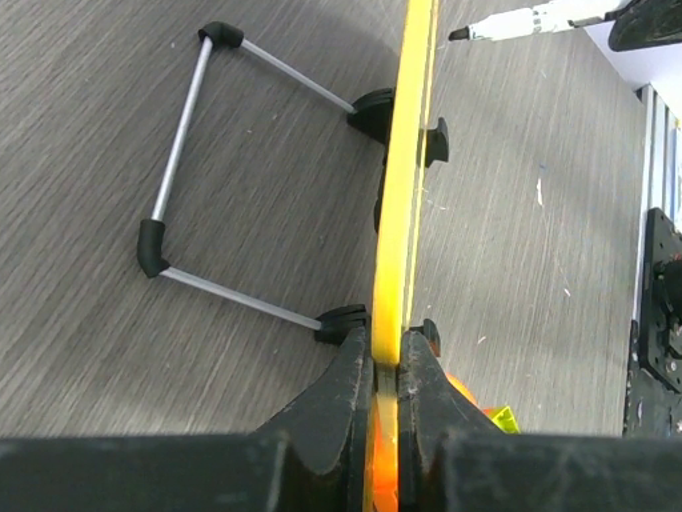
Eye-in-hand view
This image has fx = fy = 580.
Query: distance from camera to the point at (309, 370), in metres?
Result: Close to 0.303 m.
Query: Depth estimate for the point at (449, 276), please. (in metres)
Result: About 0.388 m.
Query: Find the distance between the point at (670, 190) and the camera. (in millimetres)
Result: About 660 mm from the camera.
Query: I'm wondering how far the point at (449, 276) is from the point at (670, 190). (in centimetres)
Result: About 43.3 cm apart.
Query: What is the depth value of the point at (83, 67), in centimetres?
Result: I'd say 28.4 cm.
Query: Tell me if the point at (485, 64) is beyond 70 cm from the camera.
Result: No.
